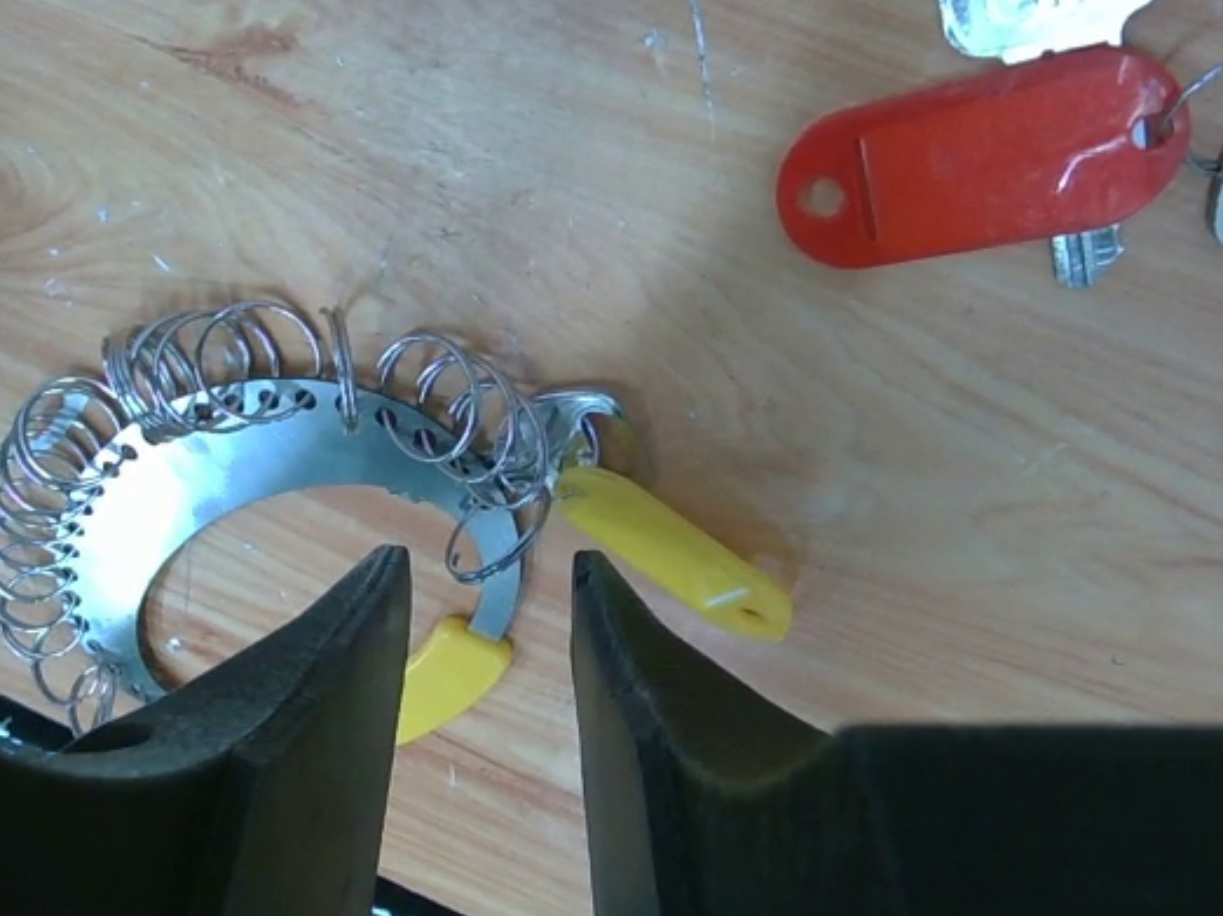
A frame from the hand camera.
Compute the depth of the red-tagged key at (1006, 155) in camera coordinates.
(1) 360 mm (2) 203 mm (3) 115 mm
3
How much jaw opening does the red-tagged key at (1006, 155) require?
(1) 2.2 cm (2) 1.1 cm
1
